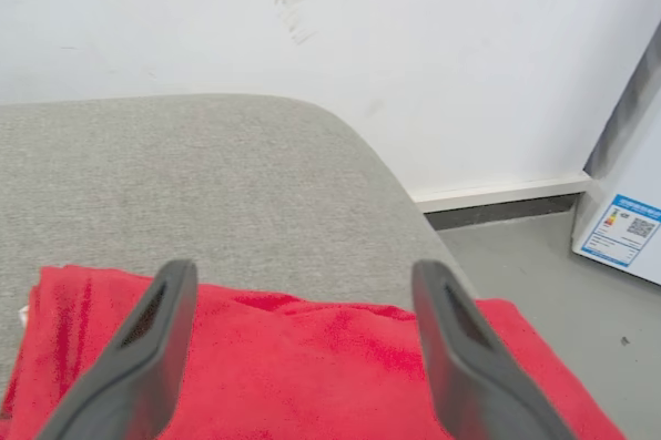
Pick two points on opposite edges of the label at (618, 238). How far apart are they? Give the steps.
Actual size ≈ 10.5 cm
Opposite edges: (604, 259), (644, 202)
Size in pixels = sqrt((644 - 604)^2 + (259 - 202)^2) = 70 px
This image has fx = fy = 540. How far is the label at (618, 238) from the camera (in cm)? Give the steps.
Distance = focal length * actual size / size in pixels = 540 * 10.5 / 70 = 81.0 cm
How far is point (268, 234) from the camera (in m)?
0.292
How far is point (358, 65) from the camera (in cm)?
62.5
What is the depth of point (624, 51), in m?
0.728
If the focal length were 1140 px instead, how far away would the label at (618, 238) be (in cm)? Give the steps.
Distance = focal length * actual size / size in pixels = 1140 * 10.5 / 70 = 171.0 cm
